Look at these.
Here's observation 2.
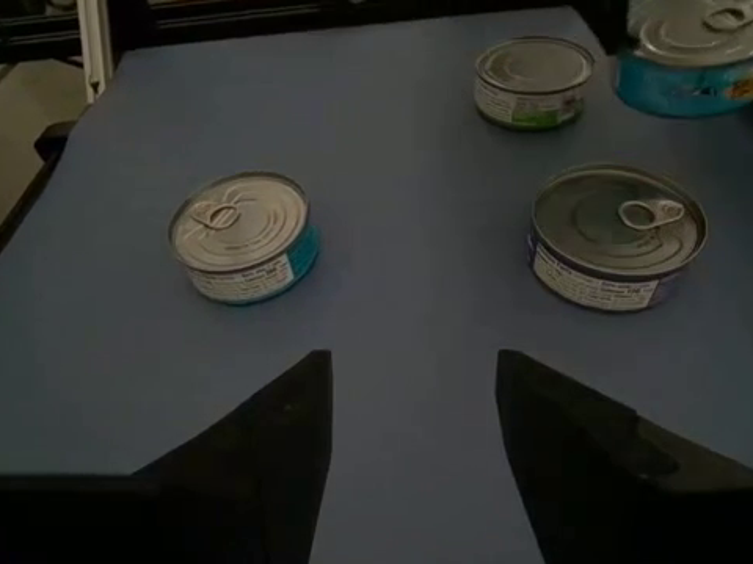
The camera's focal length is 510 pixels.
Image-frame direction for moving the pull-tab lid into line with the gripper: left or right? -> left
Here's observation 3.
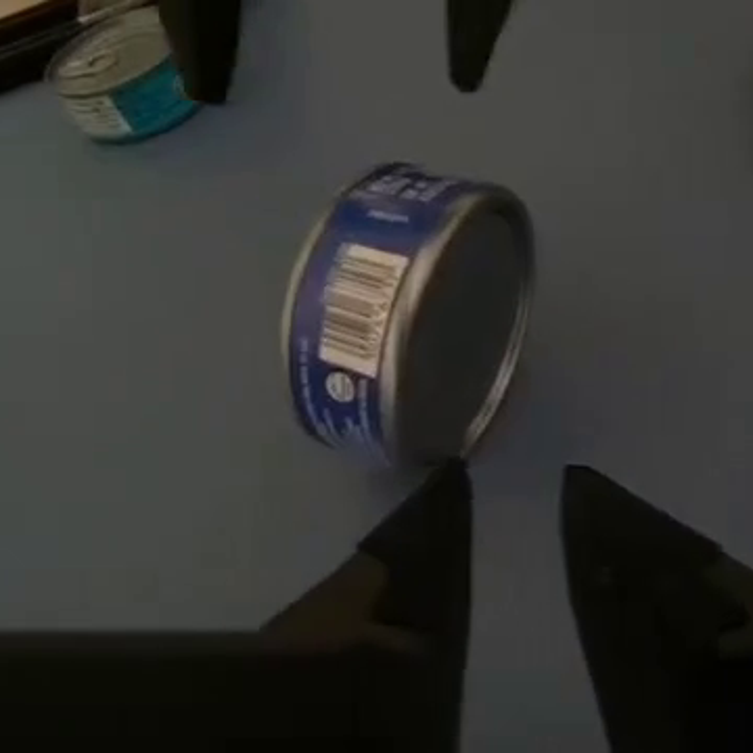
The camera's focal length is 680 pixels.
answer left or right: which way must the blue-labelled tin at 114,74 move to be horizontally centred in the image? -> right
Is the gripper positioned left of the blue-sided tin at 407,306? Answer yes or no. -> No
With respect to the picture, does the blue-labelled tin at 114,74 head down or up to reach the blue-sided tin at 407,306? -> down
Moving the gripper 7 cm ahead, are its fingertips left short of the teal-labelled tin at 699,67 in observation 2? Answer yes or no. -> Yes
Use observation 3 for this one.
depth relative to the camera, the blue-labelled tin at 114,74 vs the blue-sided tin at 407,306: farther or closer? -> farther
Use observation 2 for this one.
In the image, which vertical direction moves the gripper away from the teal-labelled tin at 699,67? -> down
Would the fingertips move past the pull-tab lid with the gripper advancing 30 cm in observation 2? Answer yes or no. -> Yes
